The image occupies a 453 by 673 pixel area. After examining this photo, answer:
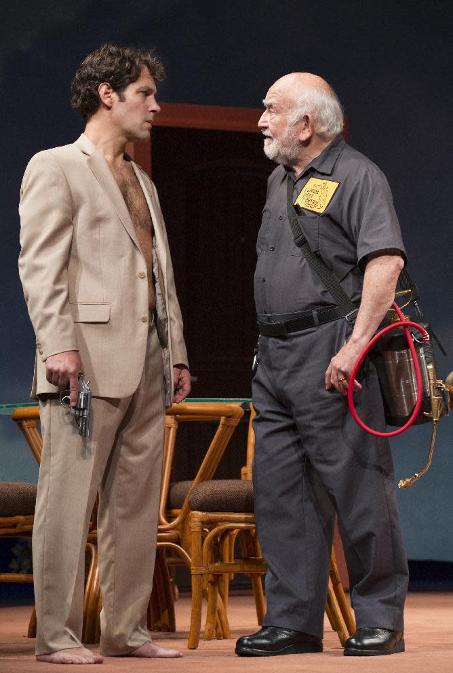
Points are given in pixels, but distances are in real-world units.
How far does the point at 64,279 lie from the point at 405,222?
720 cm

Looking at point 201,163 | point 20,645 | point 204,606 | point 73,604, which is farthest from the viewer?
point 201,163

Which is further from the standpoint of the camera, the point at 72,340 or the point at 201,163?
the point at 201,163

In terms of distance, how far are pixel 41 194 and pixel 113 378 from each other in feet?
1.63

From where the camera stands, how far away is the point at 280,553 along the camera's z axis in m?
5.92

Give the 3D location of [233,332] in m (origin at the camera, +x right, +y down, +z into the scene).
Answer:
(0.04, -0.02, 12.25)

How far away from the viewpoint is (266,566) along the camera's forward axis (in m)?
6.26

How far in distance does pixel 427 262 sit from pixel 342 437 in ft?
23.2

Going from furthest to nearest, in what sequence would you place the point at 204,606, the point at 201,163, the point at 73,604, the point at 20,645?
1. the point at 201,163
2. the point at 204,606
3. the point at 20,645
4. the point at 73,604

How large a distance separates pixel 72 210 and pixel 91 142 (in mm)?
346

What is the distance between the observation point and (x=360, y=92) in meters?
12.4

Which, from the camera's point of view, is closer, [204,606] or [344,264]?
[344,264]

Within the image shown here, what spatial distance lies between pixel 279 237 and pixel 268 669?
4.45 feet

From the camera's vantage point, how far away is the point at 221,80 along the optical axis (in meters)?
12.0

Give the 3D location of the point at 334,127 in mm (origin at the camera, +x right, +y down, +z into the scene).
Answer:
(295, -570, 6078)

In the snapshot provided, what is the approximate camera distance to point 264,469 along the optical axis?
5977mm

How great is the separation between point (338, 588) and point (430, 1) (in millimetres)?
6778

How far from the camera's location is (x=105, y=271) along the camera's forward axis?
5.66 meters

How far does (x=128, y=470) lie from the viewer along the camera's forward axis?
5703 mm

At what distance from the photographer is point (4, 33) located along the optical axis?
11766 mm

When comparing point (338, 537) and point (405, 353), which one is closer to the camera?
point (405, 353)

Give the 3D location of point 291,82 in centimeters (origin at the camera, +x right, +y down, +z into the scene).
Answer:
(18, -69, 604)

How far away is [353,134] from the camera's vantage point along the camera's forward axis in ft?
40.2
